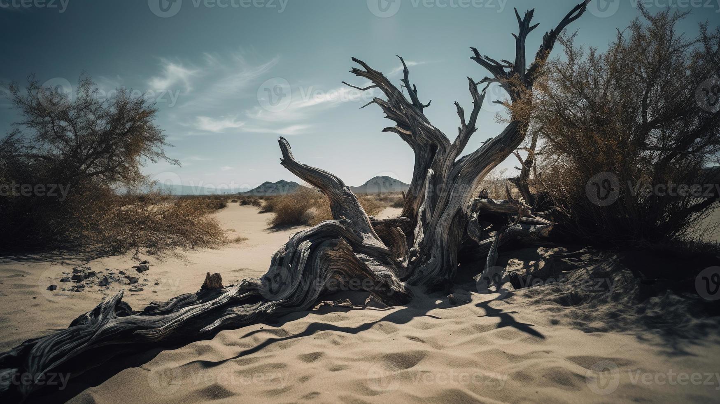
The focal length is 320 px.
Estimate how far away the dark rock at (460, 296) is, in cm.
404.7
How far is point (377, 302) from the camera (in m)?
4.053
